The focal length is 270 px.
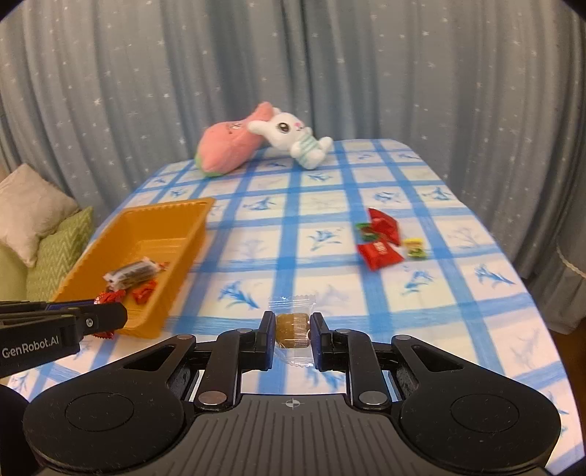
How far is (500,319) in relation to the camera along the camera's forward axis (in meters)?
0.253

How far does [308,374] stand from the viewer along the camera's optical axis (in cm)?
25.4

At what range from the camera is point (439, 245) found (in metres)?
0.372

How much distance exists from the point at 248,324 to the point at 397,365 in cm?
25.4

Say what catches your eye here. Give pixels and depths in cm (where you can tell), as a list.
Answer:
- checked tablecloth (322, 205): 49.2 cm
- clear wrapper (292, 328)
- green cushion (59, 249): 72.8 cm

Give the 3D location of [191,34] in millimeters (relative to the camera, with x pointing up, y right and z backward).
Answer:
(677, -310, -603)

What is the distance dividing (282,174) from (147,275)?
386mm

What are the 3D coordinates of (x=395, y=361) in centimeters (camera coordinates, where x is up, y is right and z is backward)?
(-3.6, 3.4, -8.1)

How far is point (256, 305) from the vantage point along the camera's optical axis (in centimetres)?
33.4

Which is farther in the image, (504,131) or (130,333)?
(504,131)

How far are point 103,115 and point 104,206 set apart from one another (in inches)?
18.18

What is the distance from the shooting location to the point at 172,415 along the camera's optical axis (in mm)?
48

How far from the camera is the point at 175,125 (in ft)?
2.635

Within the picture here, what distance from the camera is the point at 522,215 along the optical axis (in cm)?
85.9

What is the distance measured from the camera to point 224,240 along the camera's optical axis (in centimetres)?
45.1

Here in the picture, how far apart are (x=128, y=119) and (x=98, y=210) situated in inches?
19.65

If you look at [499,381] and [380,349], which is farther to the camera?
[380,349]
